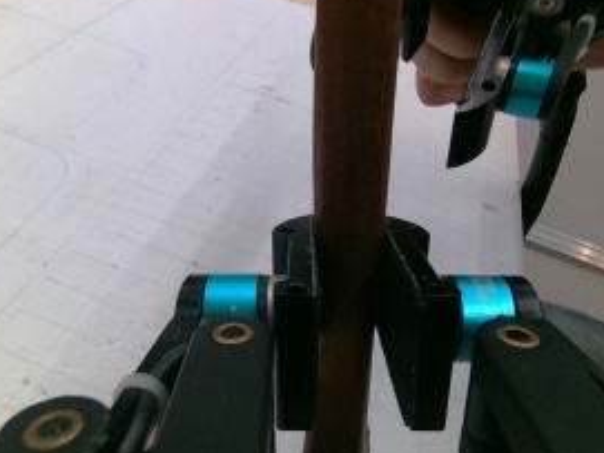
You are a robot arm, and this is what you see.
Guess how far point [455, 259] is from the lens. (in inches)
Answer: 11.7 in.
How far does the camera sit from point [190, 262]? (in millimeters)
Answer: 257 mm.
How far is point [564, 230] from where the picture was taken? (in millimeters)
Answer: 1410 mm.
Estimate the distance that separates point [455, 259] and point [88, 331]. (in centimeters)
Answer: 20.9 cm.
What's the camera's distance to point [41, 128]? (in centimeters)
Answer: 30.8 cm.
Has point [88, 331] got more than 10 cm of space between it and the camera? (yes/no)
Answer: Yes.
